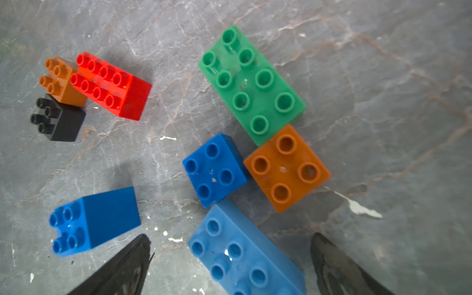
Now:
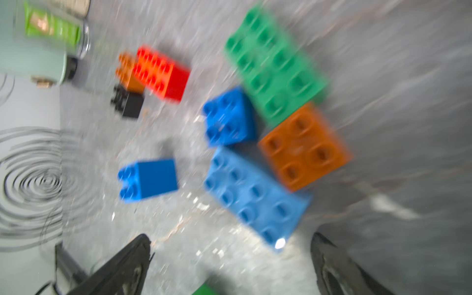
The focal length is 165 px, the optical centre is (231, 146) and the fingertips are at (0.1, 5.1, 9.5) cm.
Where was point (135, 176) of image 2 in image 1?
[80, 218]
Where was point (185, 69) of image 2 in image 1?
[145, 83]
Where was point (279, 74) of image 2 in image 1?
[261, 94]
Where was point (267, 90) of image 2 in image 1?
[250, 109]
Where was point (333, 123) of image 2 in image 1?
[307, 140]
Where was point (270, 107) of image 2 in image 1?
[254, 126]
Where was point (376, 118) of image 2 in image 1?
[341, 134]
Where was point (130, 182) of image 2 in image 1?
[73, 228]
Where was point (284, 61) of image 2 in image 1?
[267, 82]
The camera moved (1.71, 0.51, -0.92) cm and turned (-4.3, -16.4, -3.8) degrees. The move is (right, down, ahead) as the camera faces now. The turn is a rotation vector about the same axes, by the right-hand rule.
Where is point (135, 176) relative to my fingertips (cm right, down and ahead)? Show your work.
Same point in image 1: (80, 218)
Lens distortion: small
With the camera's turn undone = (80, 218) rotated by (4.3, 16.4, 3.8) degrees = (150, 186)
Shift in x = 150 - 135 = 15 px
Pixels from centre = 150 - 231 = -81 px
Depth = (focal length × move right - pixels from centre × move ahead) / shift = (165 × 1.71 - (-81) × (-0.92)) / 15 = (282.15 - 74.52) / 15 = 207.63 / 15 = 13.8 cm
Right of the camera ≈ -7.9 cm
Down from the camera ≈ 2.3 cm
From the fingertips = (right, down, depth) - fingertips = (-7.9, 2.3, 13.8) - (0.1, 5.1, 9.5) = (-8.0, -2.8, 4.3) cm
Between the fingers? no
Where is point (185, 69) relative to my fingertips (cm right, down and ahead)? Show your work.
Same point in image 1: (145, 83)
Lens distortion: small
With the camera's turn undone = (145, 83) rotated by (4.3, 16.4, 3.8) degrees = (201, 71)
Shift in x = 201 - 185 = 16 px
Pixels from centre = 201 - 231 = -30 px
Depth = (focal length × move right - pixels from centre × move ahead) / shift = (165 × 1.71 - (-30) × (-0.92)) / 16 = (282.15 - 27.6) / 16 = 254.55 / 16 = 15.9 cm
Right of the camera ≈ -4.4 cm
Down from the camera ≈ -6.9 cm
From the fingertips = (right, down, depth) - fingertips = (-4.4, -6.9, 15.9) - (0.1, 5.1, 9.5) = (-4.5, -12.0, 6.4) cm
Between the fingers? no
